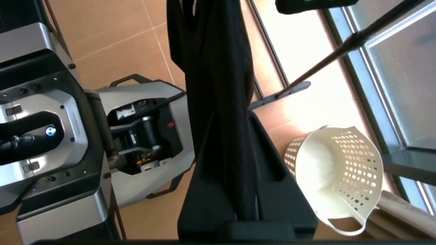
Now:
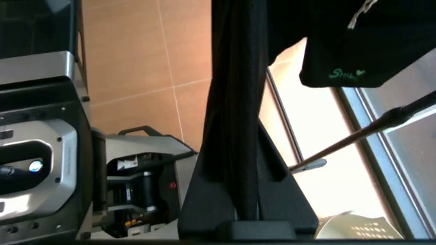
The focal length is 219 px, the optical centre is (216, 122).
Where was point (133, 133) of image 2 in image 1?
[124, 83]
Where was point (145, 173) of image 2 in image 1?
[144, 119]
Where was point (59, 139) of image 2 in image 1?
[62, 106]
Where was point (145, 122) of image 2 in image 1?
[132, 70]
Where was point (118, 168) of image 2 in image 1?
[118, 117]
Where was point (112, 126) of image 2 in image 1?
[101, 79]
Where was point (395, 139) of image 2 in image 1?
[375, 53]
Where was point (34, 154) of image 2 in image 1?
[45, 122]
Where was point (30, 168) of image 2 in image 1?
[47, 133]
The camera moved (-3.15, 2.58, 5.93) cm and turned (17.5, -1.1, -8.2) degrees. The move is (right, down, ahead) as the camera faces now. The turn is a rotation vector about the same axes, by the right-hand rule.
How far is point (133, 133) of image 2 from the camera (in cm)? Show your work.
In image 1: (124, 83)
Lens distortion: small
Without the rotation = (124, 83) rotated by (-17.5, 1.1, 8.2) degrees = (132, 138)
Shift in y = 138 - 133 = 5 px, too small to triangulate
Depth by eye ≈ 111.1 cm
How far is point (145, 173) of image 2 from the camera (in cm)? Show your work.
In image 1: (144, 119)
Lens distortion: small
Without the rotation = (144, 119) rotated by (-17.5, 1.1, 8.2) degrees = (142, 177)
Shift in y = 177 - 173 = 4 px, too small to triangulate
Depth by eye ≈ 98.5 cm
